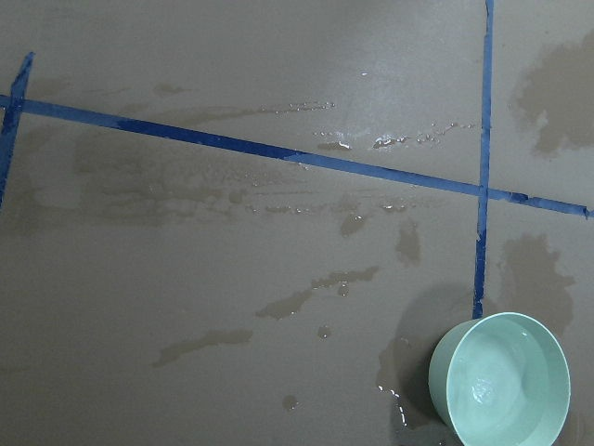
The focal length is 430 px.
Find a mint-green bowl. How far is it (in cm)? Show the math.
Position in the image: (499, 387)
Edges: (429, 379), (569, 379)
Size in pixels = 569 - 429 = 140 px
True size ≈ 11.9 cm
Depth = focal length × true size / size in pixels = 430 × 11.9 / 140 = 36.5 cm
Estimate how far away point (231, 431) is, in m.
0.325
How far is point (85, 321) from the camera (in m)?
0.306
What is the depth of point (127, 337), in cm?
31.2
